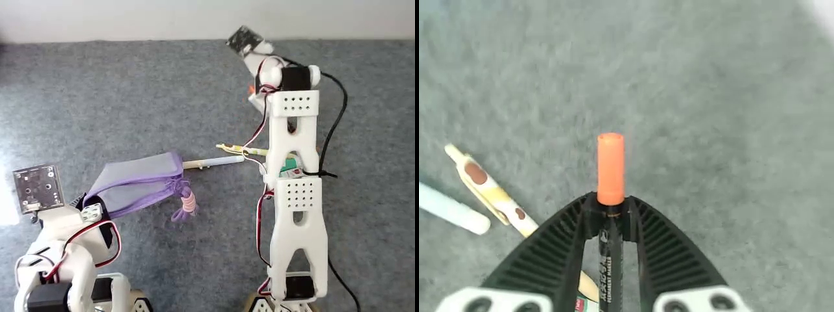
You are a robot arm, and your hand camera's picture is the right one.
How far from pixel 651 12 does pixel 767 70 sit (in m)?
0.113

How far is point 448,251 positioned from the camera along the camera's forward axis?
0.197 metres

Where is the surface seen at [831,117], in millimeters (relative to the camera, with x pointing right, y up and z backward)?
(196, 33, -277)

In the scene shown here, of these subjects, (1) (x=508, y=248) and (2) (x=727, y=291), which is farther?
(1) (x=508, y=248)

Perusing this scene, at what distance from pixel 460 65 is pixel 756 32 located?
0.228 meters

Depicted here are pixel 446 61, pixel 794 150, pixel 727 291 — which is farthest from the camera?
pixel 794 150

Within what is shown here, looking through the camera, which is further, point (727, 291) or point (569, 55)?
point (569, 55)

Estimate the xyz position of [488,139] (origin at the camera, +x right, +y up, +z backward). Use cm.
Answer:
(-9.1, 0.9, -19.9)

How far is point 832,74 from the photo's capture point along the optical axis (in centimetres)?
26.8

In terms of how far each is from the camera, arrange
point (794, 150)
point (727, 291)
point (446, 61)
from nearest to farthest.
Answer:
point (727, 291) → point (446, 61) → point (794, 150)

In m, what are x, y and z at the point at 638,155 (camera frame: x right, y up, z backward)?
(0.012, -0.002, -0.230)

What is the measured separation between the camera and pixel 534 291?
7.9 centimetres

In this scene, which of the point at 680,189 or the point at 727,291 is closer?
the point at 727,291

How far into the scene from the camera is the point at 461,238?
0.198 metres

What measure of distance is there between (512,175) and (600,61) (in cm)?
10.2

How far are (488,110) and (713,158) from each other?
176mm

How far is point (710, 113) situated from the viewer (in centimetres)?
24.3

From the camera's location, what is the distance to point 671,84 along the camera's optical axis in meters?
0.231

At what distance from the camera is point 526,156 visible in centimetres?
20.7

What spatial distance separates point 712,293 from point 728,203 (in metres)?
0.191

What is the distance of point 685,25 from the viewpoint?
23.0cm

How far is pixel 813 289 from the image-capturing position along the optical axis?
28.3 centimetres

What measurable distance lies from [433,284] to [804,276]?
0.311m
